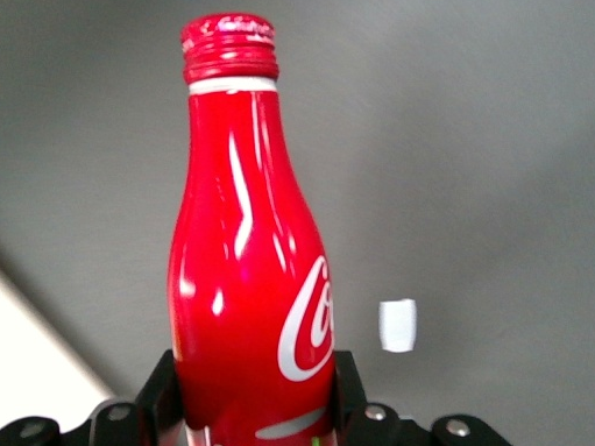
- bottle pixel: x=247, y=311
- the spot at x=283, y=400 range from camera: 12 cm
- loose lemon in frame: no
